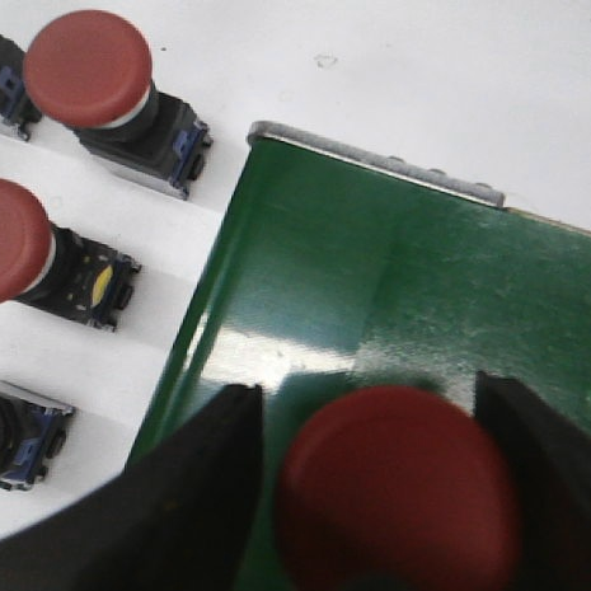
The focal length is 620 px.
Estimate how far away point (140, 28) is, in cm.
27.3
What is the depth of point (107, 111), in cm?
18.6
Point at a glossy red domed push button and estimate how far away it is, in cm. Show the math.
Position in the image: (395, 486)
Opposite edges: (276, 495), (516, 500)
Span in pixels = √((516 - 276)² + (500 - 495)²) = 240 px
Physical span ≈ 3.8 cm
Depth = focal length · physical span / span in pixels = 620 · 3.8 / 240 = 9.8 cm
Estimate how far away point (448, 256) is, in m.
0.180
